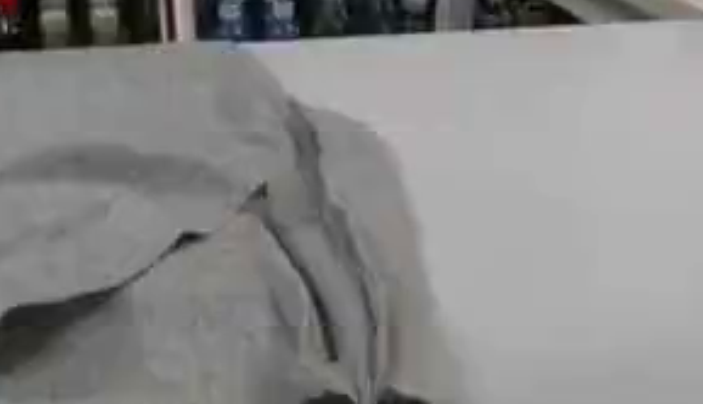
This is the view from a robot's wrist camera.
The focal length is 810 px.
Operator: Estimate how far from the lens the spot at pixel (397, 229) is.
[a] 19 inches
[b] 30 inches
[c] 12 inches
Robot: [c] 12 inches
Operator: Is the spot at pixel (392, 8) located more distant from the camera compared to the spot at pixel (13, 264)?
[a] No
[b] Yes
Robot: [b] Yes
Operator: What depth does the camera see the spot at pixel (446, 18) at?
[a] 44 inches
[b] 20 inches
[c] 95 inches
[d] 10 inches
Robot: [a] 44 inches
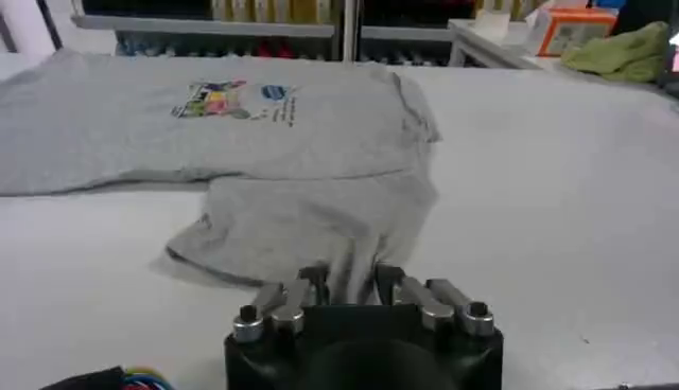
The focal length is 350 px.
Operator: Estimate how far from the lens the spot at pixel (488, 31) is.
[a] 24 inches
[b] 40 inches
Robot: [b] 40 inches
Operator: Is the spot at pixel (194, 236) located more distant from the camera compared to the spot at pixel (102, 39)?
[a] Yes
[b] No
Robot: [b] No
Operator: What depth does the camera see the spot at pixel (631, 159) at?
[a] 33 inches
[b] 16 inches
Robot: [b] 16 inches
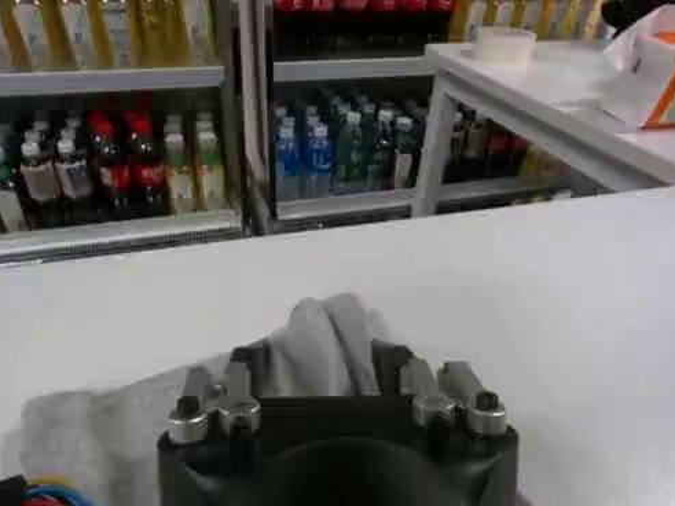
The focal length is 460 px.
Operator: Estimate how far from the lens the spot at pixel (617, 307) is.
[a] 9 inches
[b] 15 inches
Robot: [a] 9 inches
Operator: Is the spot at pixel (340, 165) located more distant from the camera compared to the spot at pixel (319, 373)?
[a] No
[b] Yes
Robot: [b] Yes
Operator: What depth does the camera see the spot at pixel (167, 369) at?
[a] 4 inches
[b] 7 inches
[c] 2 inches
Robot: [b] 7 inches
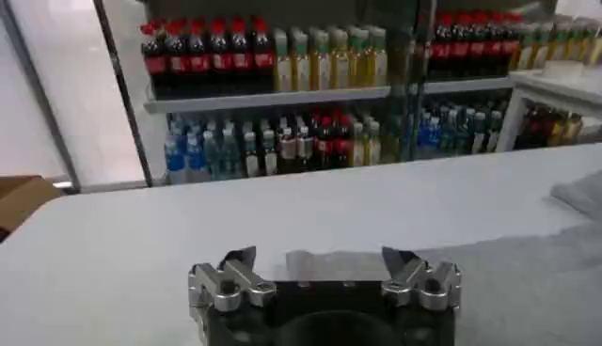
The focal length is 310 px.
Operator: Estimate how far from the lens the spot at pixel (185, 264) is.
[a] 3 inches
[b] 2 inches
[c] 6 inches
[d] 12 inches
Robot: [d] 12 inches
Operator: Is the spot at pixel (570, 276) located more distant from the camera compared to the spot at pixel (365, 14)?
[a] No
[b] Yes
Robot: [a] No
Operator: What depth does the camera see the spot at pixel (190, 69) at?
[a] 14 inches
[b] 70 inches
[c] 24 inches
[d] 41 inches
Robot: [d] 41 inches
